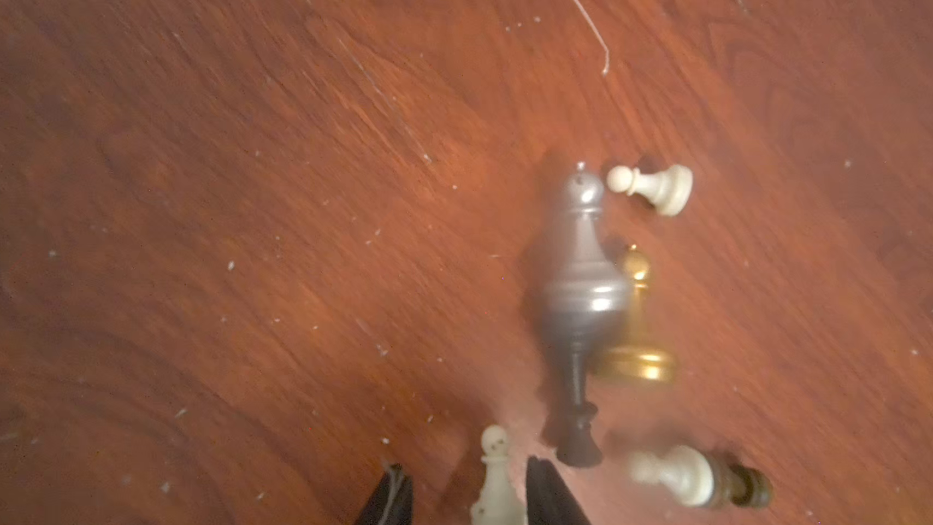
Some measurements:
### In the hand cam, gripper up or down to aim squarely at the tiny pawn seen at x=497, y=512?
down

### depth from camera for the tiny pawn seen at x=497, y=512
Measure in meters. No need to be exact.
0.11

